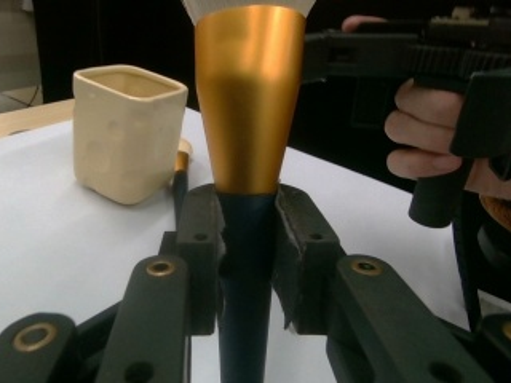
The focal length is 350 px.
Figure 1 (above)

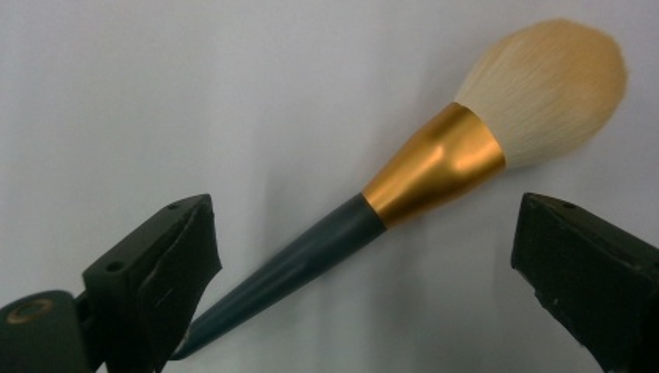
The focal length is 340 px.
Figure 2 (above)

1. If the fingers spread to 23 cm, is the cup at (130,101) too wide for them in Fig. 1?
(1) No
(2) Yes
(1) No
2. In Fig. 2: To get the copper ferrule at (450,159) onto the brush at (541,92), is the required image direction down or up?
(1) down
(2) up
(2) up
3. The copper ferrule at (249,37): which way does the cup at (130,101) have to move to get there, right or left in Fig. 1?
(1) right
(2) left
(1) right
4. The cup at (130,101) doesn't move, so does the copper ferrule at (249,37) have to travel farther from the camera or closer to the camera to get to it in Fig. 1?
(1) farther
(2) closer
(1) farther
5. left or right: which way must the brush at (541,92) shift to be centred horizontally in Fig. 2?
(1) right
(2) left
(2) left
